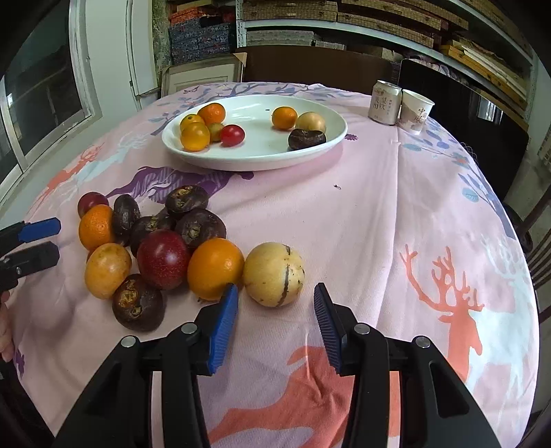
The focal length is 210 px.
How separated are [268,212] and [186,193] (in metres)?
0.074

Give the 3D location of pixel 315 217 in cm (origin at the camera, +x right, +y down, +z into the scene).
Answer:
(3.4, -1.5, 18.3)

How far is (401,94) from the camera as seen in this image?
29.9cm

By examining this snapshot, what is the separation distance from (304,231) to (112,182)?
27.1 cm

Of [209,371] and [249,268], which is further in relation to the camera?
[249,268]

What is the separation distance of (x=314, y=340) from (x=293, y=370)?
0.073 ft

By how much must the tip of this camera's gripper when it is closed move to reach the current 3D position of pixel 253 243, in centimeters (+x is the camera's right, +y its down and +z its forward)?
(-2.0, -3.0, 3.7)

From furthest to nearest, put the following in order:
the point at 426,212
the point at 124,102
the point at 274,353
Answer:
1. the point at 124,102
2. the point at 426,212
3. the point at 274,353

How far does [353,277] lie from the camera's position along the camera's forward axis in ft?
0.469

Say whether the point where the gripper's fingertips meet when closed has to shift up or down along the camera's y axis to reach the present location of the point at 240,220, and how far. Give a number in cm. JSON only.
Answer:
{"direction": "up", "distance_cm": 4.9}

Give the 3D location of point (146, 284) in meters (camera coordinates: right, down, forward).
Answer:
(-0.086, 0.032, 0.117)

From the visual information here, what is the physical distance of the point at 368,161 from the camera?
24.7 centimetres

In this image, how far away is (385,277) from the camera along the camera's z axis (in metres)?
0.142

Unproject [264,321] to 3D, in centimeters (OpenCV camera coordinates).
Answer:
(-0.8, 5.4, 12.5)

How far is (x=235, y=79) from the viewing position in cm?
97.8

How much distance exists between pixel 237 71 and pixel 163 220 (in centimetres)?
122.5

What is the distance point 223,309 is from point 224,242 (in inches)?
1.84

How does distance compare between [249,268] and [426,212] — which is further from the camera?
[426,212]

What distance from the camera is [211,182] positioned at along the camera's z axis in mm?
213

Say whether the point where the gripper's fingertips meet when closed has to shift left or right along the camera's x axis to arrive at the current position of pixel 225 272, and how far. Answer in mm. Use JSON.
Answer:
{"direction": "left", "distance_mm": 31}

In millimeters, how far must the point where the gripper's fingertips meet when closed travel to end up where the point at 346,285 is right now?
49

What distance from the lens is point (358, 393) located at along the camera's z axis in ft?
0.151

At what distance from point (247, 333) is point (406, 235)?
0.155m

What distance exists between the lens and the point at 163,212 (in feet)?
0.565

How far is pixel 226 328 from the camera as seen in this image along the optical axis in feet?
0.299

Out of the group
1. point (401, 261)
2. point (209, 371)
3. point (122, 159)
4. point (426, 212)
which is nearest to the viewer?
point (209, 371)

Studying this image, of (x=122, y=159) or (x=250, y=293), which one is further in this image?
(x=122, y=159)
